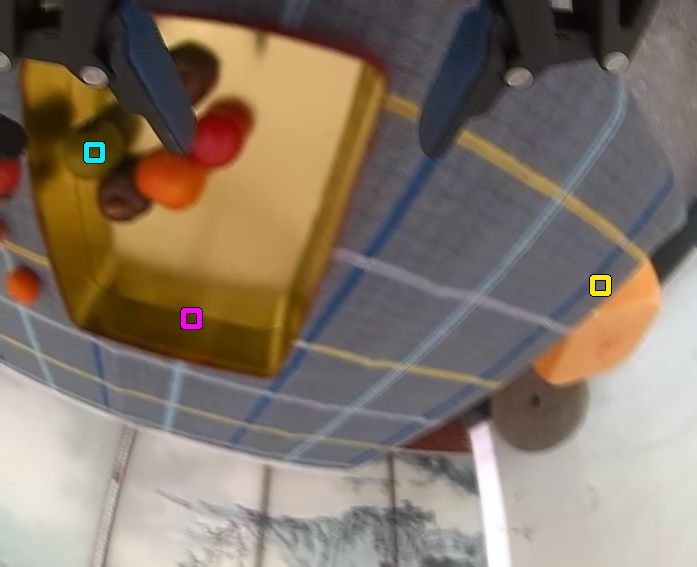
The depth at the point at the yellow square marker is 28.9 centimeters.
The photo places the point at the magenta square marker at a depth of 28.2 centimeters.
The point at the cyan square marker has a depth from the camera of 15.4 centimeters.
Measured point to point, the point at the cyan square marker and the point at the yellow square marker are 41.1 centimeters apart.
